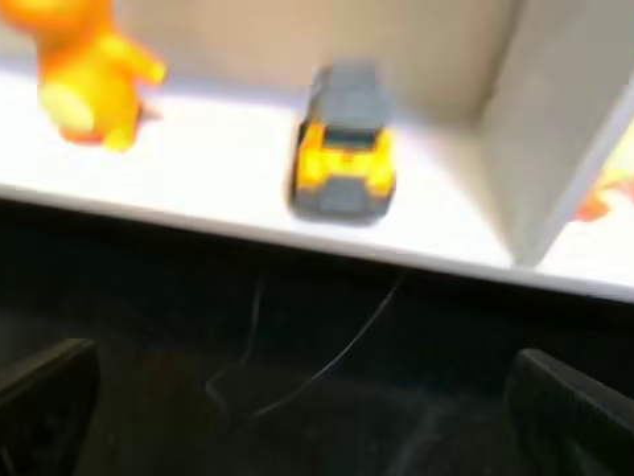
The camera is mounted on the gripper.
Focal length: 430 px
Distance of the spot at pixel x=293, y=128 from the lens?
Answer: About 0.349 m from the camera.
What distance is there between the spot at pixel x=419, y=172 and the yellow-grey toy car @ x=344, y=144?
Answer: Close to 0.096 m.
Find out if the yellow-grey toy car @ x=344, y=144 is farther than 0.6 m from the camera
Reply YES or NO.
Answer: NO
